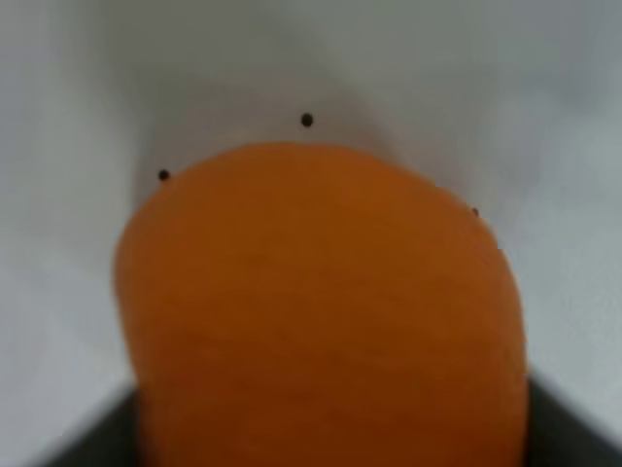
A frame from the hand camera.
- What's the depth to the white table at 79,97? Reply in plain English.
- The distance between the lens and the white table at 79,97 is 11.9 cm.
- Can you tell how far the spot at 108,272 is from the camera? Reply in plain English.
- Looking through the camera, the spot at 108,272 is about 13.5 cm away.
- Need to know the nearer one: the spot at 91,267 or the spot at 415,37. Reply in plain English.
- From the camera's viewpoint, the closer of the spot at 91,267 and the spot at 415,37 is the spot at 415,37.
- Compared with the spot at 62,279, is the spot at 179,51 farther from the camera?
- no
